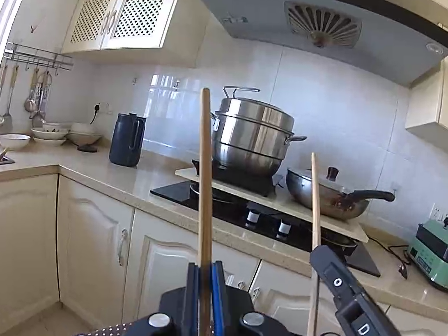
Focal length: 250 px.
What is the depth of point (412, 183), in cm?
87.3
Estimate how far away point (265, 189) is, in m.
0.793
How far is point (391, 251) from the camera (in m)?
0.822
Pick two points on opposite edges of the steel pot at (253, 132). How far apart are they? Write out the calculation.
Actual size ≈ 27.6 cm
Edges: (218, 110), (281, 161)
Size in the image = √((281 − 218)² + (161 − 110)²) = 81 px
